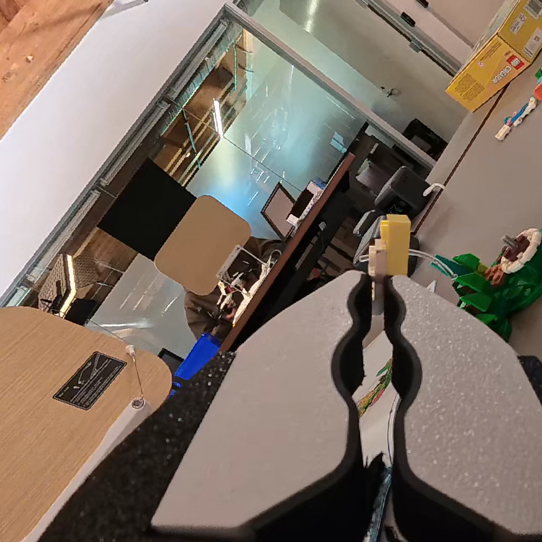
From this vantage point, how far off is point (7, 230)? Answer in a sentence.
From the look of it, point (7, 230) is 401 cm from the camera.
Taking depth into account, what's the distance between point (167, 153) and point (89, 99)? Answer in a sentence.
The segment joining point (167, 153) and point (89, 99) has a length of 64 cm.
How far from point (126, 335) is point (7, 230)? Answer in a sentence.
The distance from point (7, 230) to point (126, 335) is 113 cm.
How much distance separates the camera from point (89, 99)? Answer in a sentence.
The z-distance from the camera to point (89, 99) is 413 cm.
